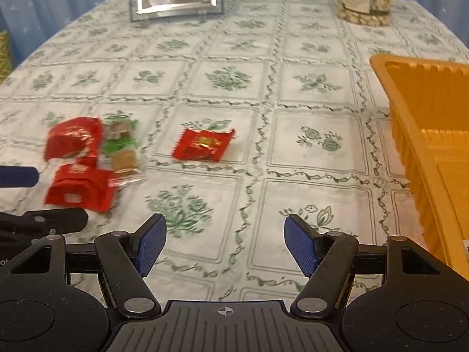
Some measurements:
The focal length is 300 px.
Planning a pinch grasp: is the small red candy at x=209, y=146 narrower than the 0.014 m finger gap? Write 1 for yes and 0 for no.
0
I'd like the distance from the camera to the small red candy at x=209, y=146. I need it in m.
0.234 m
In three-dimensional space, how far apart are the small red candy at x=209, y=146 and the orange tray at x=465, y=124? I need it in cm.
25.7 cm
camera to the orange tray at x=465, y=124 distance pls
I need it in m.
0.225 m
